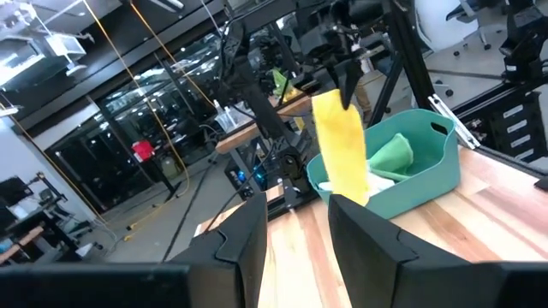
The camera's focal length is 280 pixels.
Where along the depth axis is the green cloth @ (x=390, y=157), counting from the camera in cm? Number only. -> 58
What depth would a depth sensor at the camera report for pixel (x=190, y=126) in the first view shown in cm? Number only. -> 461
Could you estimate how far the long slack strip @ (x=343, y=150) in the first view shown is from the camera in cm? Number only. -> 49
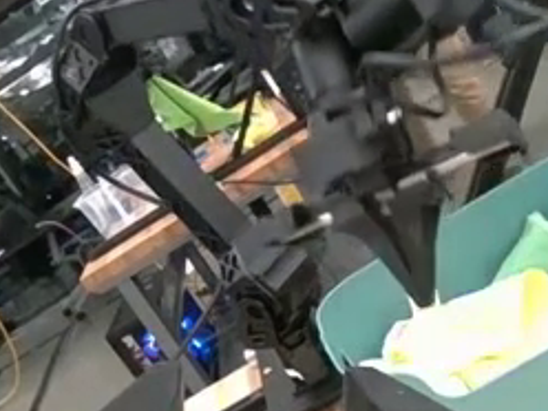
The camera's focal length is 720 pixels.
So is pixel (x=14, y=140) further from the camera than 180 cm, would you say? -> yes
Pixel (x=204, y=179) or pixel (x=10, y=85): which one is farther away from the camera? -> pixel (x=10, y=85)
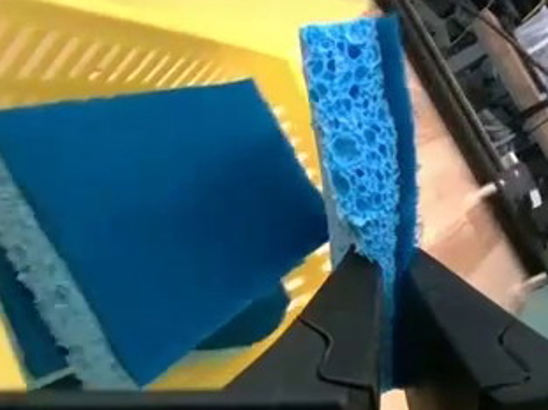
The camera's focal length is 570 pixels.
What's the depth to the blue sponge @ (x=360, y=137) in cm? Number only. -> 9
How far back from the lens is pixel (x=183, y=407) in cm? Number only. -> 4
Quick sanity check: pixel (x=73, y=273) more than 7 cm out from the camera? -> yes
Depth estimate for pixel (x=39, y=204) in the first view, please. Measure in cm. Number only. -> 356
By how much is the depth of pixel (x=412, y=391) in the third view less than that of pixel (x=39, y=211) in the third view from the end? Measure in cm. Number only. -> 342
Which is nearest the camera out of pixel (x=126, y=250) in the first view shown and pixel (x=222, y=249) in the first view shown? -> pixel (x=222, y=249) in the first view shown
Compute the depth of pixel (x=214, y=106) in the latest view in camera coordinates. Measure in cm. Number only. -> 18
